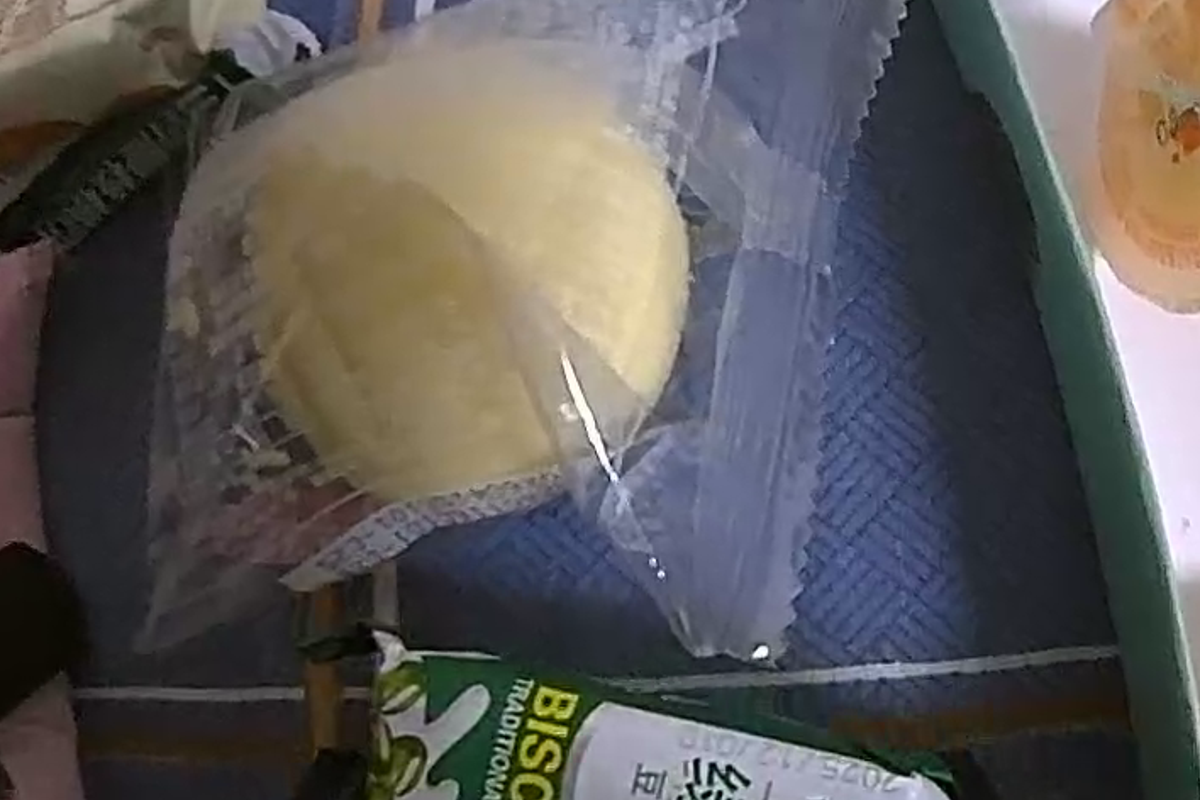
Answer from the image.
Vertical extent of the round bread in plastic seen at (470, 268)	1.5 inches
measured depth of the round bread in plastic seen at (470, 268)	4.2 inches
